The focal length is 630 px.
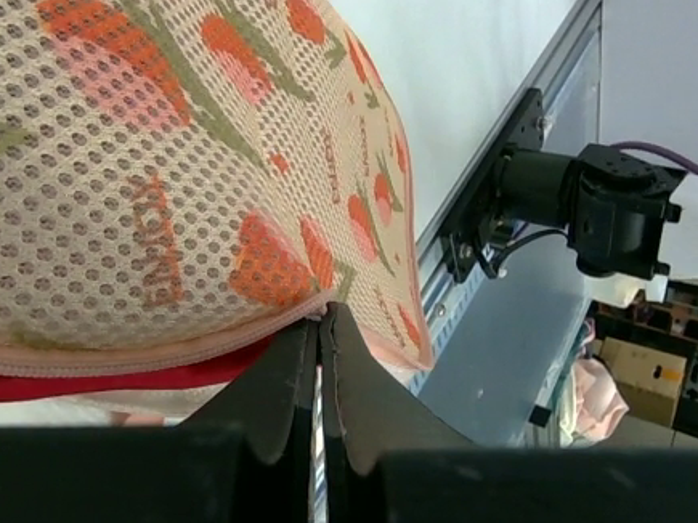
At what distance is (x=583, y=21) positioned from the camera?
686 mm

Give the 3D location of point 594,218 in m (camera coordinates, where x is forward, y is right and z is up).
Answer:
(0.487, 0.187, 0.033)

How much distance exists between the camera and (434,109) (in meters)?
0.438

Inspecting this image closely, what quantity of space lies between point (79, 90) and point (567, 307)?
0.975 meters

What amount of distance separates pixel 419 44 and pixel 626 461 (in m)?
0.392

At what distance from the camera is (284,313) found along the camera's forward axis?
12.5cm

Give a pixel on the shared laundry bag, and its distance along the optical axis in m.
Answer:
(116, 93), 0.107 m

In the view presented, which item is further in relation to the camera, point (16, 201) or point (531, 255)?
point (531, 255)

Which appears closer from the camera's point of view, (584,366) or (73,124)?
(73,124)

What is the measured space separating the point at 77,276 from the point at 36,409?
154 millimetres

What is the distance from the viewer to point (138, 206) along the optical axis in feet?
0.347

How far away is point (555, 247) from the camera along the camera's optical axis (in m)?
0.835

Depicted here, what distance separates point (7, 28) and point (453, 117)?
1.316 feet

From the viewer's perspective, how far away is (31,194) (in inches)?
3.74

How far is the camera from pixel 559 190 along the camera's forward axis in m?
0.517

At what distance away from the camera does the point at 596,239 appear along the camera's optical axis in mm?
492

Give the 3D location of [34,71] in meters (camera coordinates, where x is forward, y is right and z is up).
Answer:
(0.097, -0.051, 0.031)

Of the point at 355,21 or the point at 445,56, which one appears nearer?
the point at 355,21
